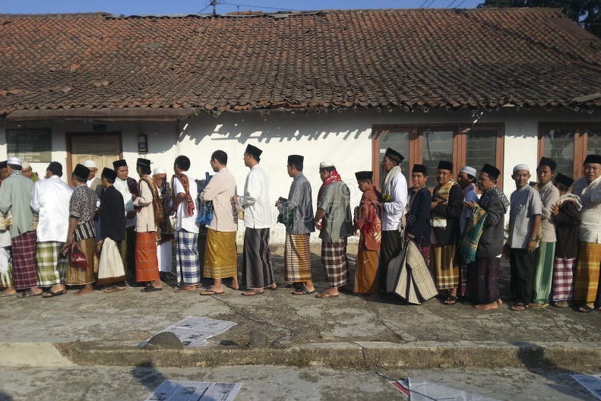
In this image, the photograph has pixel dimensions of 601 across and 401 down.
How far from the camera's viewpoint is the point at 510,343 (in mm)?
4342

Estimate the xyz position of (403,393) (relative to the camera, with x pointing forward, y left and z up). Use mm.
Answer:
(3703, -787, -1474)

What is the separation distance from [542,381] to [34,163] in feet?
29.9

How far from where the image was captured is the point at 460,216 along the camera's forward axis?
559cm

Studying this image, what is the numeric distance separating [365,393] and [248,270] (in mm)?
2724

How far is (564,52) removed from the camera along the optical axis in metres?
11.3

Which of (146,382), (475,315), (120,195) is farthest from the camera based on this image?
(120,195)

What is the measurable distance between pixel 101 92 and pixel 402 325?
729 centimetres

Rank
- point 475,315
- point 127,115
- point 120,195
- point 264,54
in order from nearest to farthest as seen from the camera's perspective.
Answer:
point 475,315 → point 120,195 → point 127,115 → point 264,54

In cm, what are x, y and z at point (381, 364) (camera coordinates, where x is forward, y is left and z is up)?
(421, -70, -143)

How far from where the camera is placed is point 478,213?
5342mm

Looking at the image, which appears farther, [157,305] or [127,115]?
[127,115]

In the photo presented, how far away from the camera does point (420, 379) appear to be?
3.96 metres

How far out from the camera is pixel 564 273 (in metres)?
5.45

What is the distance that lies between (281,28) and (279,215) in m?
8.88

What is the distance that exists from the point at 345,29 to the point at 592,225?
9.66 meters

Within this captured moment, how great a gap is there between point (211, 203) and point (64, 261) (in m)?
2.00

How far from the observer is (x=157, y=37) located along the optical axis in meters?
12.7

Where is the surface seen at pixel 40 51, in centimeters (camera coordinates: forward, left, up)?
(1190, 637, 366)

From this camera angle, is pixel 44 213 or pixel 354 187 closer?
pixel 44 213

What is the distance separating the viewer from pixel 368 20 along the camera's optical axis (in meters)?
14.0

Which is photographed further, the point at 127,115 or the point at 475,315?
the point at 127,115

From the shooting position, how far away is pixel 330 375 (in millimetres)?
4031
